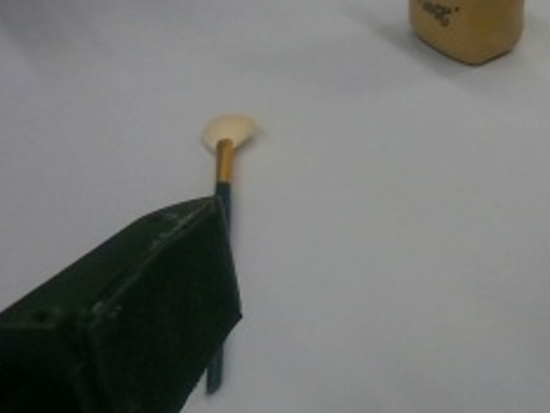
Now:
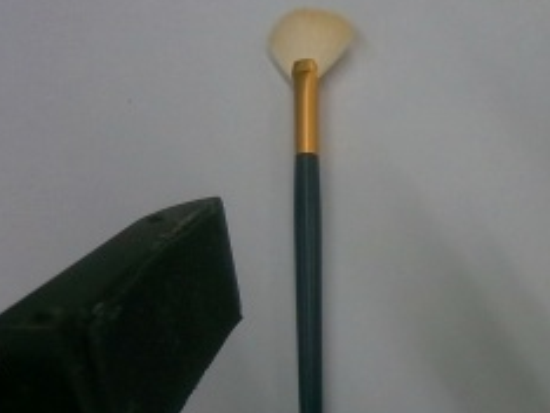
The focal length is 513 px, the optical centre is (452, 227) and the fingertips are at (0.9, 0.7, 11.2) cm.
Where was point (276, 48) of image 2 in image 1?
[205, 134]
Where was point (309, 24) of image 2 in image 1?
[229, 121]
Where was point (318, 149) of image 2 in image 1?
[231, 188]
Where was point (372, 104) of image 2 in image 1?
[269, 163]
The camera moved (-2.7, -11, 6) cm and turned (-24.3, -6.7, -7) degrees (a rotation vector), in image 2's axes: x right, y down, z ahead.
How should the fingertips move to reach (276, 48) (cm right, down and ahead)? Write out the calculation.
Match in image 1: (205, 134)
Lens distortion: small
Corrected for the turn = (205, 134) rotated by (24.3, 6.7, 7) degrees = (264, -147)
Shift in y = -147 − 48 = -195 px
Pixels from centre = -147 − 227 = -374 px
Depth = (focal length × move down − pixels from centre × move ahead) / shift = (513 × (-11) − (-374) × 6) / (-195) = (-5643 − (-2244)) / (-195) = -3399 / (-195) = 17.4 cm
Right of the camera = (x − centre x) × depth / focal length = (276 − 452) × 17.4 / 513 = -6.0 cm
Down from the camera = (y − centre y) × depth / focal length = (48 − 227) × 17.4 / 513 = -6.1 cm
Offset = (right, down, depth) − fingertips = (-6.0, -6.1, 17.4) − (0.9, 0.7, 11.2) = (-6.9, -6.8, 6.2) cm
Is that point where the fingertips would close? no
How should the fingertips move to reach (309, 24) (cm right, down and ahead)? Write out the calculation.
Match in image 1: (229, 121)
Lens distortion: small
Corrected for the turn = (229, 121) rotated by (24.3, 6.7, 7) degrees = (290, -163)
Shift in y = -163 − 24 = -187 px
Pixels from centre = -163 − 227 = -390 px
Depth = (focal length × move down − pixels from centre × move ahead) / shift = (513 × (-11) − (-390) × 6) / (-187) = (-5643 − (-2340)) / (-187) = -3303 / (-187) = 17.7 cm
Right of the camera = (x − centre x) × depth / focal length = (309 − 452) × 17.7 / 513 = -4.9 cm
Down from the camera = (y − centre y) × depth / focal length = (24 − 227) × 17.7 / 513 = -7.0 cm
Offset = (right, down, depth) − fingertips = (-4.9, -7.0, 17.7) − (0.9, 0.7, 11.2) = (-5.8, -7.7, 6.5) cm
Is that point where the fingertips would close? no
